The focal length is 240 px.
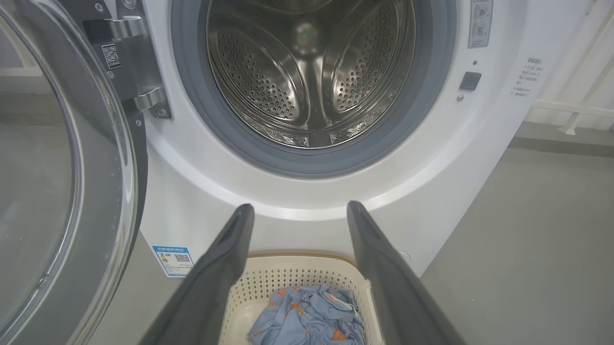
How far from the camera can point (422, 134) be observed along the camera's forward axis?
1.098 ft

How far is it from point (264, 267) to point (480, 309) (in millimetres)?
477

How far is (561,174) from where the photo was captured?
3.269 ft

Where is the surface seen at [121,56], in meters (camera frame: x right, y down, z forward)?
(-0.178, -0.107, 0.222)

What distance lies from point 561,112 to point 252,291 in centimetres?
172.3

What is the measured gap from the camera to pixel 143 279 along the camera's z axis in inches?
19.52

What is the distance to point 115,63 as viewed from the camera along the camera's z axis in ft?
0.722

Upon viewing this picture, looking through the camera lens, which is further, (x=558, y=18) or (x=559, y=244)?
(x=559, y=244)

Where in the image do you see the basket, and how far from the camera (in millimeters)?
(269, 283), 468 millimeters

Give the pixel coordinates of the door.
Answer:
[62, 182]

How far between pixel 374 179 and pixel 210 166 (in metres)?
0.251

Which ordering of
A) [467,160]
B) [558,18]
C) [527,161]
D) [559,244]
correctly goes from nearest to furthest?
[558,18] < [467,160] < [559,244] < [527,161]

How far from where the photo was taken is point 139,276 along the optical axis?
501 millimetres

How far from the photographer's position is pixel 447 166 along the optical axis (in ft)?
1.141

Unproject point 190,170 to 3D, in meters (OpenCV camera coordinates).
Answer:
(-0.167, 0.004, 0.344)

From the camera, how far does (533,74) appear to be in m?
0.270

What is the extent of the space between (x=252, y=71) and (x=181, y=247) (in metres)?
0.396

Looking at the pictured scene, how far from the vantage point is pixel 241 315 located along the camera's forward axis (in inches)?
18.10
